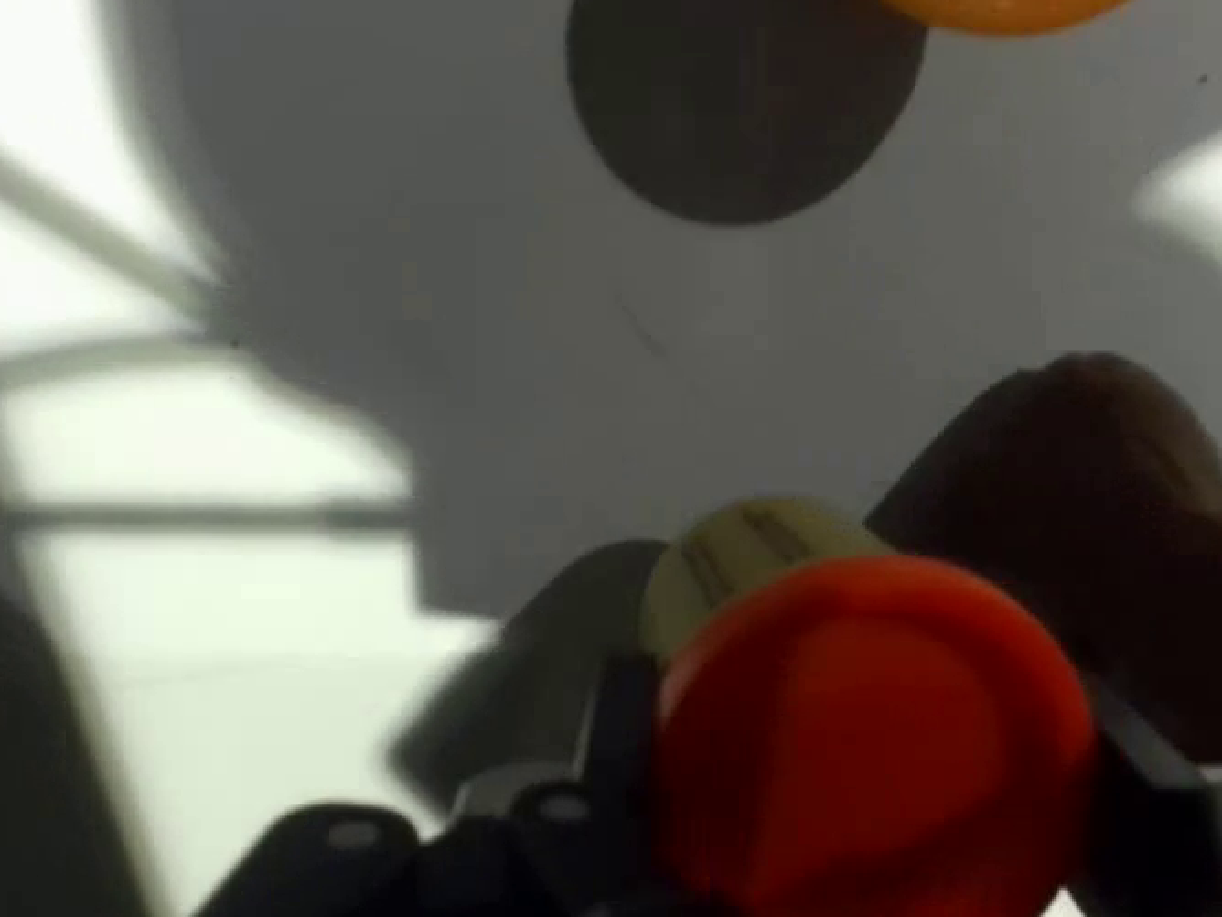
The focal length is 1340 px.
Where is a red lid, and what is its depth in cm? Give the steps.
Position in the image: (873, 756)
Endpoints: (706, 625), (1046, 903)
Size in pixels = √((1046 - 706)² + (903 - 625)²) = 439 px
Real size ≈ 4.9 cm
Depth = focal length × real size / size in pixels = 1340 × 4.9 / 439 = 15.0 cm
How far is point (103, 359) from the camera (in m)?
0.21
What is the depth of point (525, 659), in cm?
23.7
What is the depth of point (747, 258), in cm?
21.4
